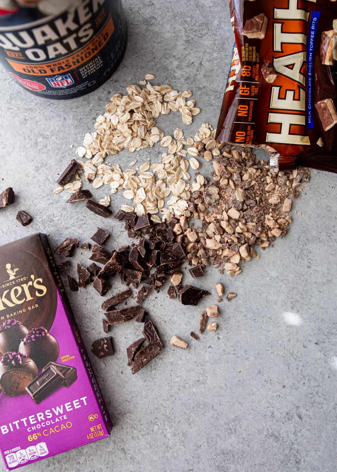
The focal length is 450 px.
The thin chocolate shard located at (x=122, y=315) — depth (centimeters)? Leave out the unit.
17.7

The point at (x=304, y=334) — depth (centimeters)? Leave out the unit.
17.8

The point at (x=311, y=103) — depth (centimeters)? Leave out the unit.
16.0

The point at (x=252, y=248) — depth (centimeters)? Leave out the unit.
17.8

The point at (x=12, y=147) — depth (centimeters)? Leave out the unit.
18.6

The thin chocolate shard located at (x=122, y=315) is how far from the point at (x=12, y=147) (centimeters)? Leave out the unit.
8.4

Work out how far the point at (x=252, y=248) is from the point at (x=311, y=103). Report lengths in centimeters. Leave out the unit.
5.9

